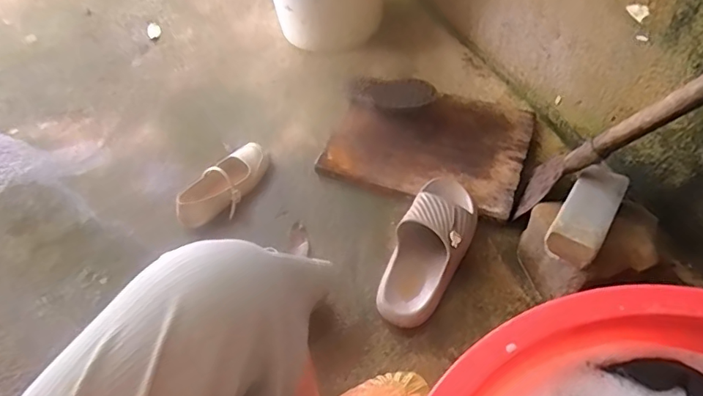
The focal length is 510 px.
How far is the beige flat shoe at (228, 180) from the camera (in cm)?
94.0
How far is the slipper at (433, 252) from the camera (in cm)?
81.9
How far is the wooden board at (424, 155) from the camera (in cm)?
98.6
